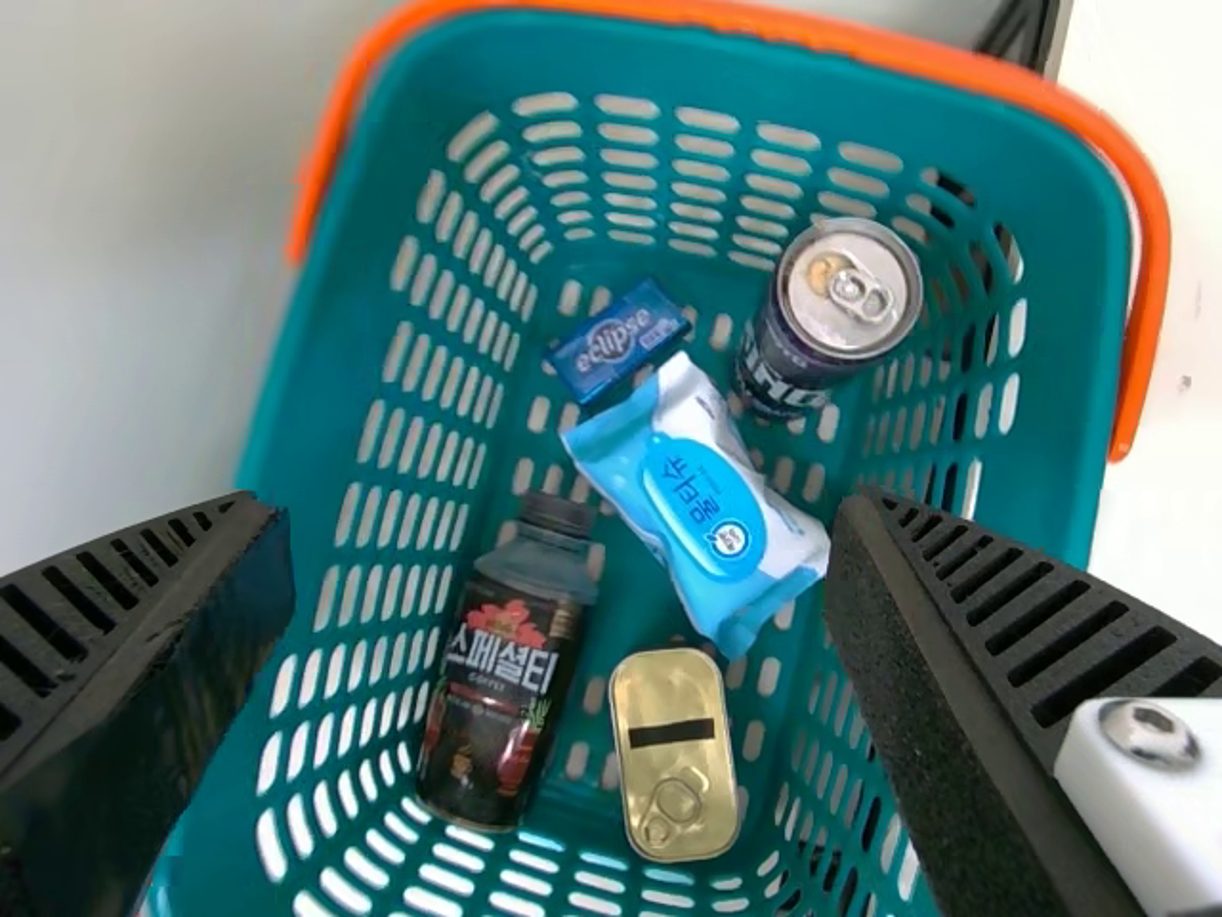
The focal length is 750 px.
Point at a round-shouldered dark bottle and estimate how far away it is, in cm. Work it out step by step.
Pixel: (506, 669)
Edge pixels: (457, 823), (559, 498)
Apparent size = √((559 − 457)² + (823 − 498)²) = 341 px
Actual size ≈ 16.1 cm
Distance = focal length × actual size / apparent size = 750 × 16.1 / 341 = 35.4 cm
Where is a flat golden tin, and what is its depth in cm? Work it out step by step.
Pixel: (674, 755)
Edge pixels: (661, 651), (687, 861)
Apparent size = √((687 − 661)² + (861 − 651)²) = 212 px
Actual size ≈ 10.1 cm
Distance = focal length × actual size / apparent size = 750 × 10.1 / 212 = 35.7 cm
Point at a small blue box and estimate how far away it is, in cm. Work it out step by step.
Pixel: (617, 342)
Edge pixels: (565, 386), (677, 307)
Apparent size = √((677 − 565)² + (386 − 307)²) = 137 px
Actual size ≈ 7.6 cm
Distance = focal length × actual size / apparent size = 750 × 7.6 / 137 = 41.6 cm
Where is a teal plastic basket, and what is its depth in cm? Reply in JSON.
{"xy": [1070, 249], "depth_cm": 24.9}
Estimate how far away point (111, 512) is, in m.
0.335
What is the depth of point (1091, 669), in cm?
7.5
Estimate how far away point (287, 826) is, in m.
0.292
